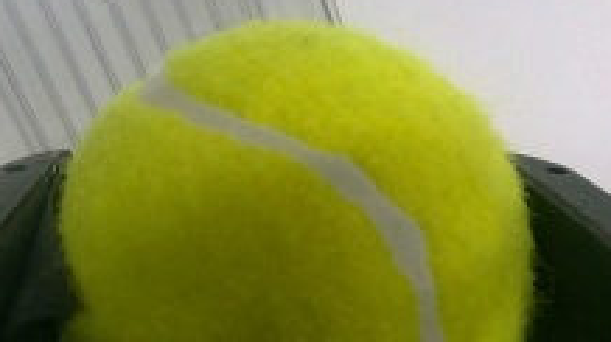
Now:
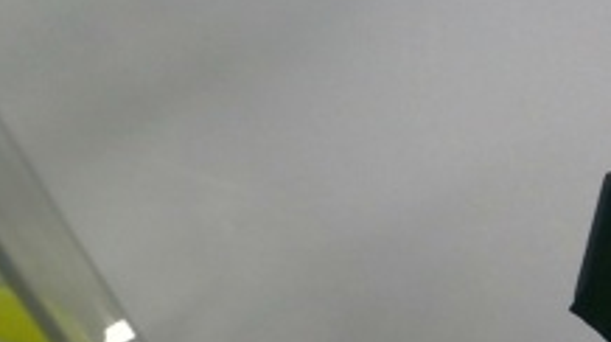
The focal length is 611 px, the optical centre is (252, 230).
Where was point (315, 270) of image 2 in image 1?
hidden
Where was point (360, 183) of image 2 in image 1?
[546, 95]
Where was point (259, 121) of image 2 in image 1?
[473, 25]
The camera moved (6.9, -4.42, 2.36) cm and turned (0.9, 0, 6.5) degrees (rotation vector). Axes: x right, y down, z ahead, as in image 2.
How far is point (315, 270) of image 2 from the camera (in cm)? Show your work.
Same point in image 1: hidden, so can't triangulate
Depth ≈ 21.3 cm
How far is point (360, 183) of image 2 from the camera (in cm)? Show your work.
Same point in image 1: (546, 95)
Lens distortion: small
Without the rotation = (546, 95) rotated by (-0.9, 0, -6.5) degrees = (528, 73)
Disparity in x = 528 − 360 = 168 px
Pixels from centre = 528 − 252 = 276 px
Depth = (focal length × move right − pixels from centre × move ahead) ÷ disparity = (611 × 6.9 − 276 × 2.36) ÷ 168 = (4215.9 − 651.36) ÷ 168 = 3564.54 ÷ 168 = 21.2 cm
